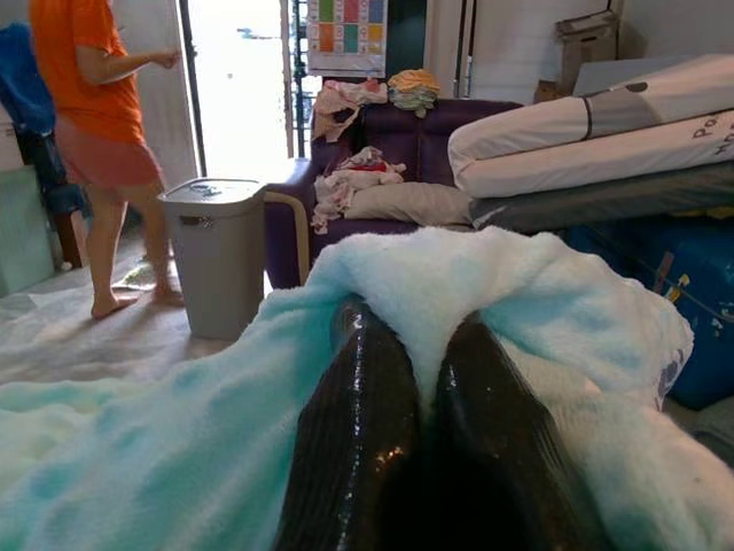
Prompt: distance from camera to pixel (596,315)? Roughly is fine.
Response: 11cm

Prompt: What is the true 3D distance from pixel (535,115) to pixel (226,510)? Roughly is fine.
Response: 98cm

Prompt: Which one is more in the foreground, pixel (226,510) or pixel (497,179)?
Response: Pixel (226,510)

Prompt: Estimate the real-world distance between pixel (693,233) and pixel (501,200). Roughly is fine.
Response: 35cm

Prompt: How far from the camera would you say pixel (535,115) is? Roughly is fine.
Response: 92cm

Prompt: Which object has the greater depth, pixel (693,233) or pixel (662,307)?
Response: Pixel (693,233)

Prompt: Estimate the camera's range to pixel (501,200). Roughly is fine.
Response: 99cm

